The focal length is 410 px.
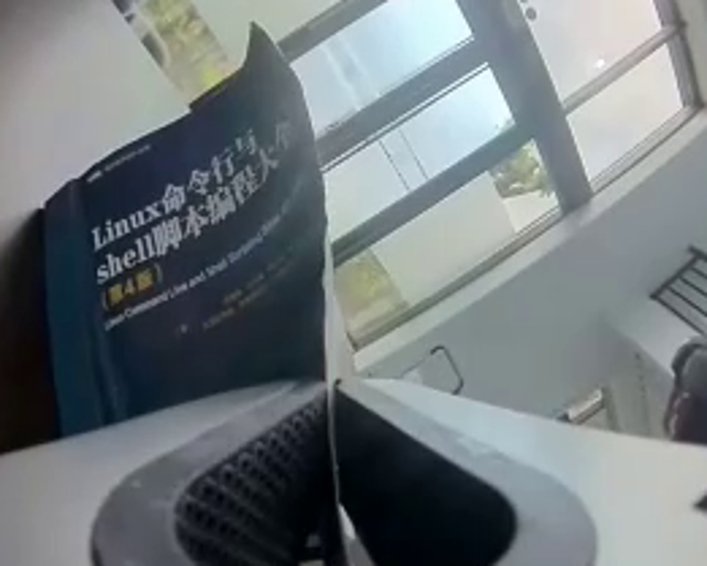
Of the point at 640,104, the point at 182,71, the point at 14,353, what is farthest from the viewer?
the point at 640,104

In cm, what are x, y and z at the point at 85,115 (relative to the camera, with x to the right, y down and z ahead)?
(-27.6, -16.0, 34.2)

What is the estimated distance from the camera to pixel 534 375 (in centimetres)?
416.3

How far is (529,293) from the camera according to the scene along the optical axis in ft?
11.89

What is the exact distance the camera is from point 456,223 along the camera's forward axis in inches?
137.87

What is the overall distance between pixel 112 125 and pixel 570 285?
13.224ft

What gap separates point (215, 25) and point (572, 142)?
3.12m

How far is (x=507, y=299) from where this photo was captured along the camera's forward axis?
360.4 cm

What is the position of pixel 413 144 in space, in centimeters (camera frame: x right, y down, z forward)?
(47.9, -106.2, 305.0)

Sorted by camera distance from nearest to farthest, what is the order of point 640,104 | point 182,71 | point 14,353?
point 14,353
point 182,71
point 640,104

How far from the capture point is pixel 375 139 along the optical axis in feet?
9.74

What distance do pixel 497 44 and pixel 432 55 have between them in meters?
0.55

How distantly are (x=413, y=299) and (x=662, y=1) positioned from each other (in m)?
3.73

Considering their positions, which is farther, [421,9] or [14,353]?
[421,9]

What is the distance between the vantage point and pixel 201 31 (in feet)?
7.78

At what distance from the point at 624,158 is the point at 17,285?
4.50m

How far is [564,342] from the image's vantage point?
158.83 inches

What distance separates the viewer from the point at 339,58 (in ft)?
8.60

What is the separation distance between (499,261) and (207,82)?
291.6 centimetres

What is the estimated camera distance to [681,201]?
3527 millimetres

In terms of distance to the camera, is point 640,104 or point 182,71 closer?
point 182,71

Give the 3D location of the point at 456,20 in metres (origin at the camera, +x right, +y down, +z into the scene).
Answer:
(0.816, -1.927, 2.608)

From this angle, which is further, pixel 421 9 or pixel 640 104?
pixel 640 104
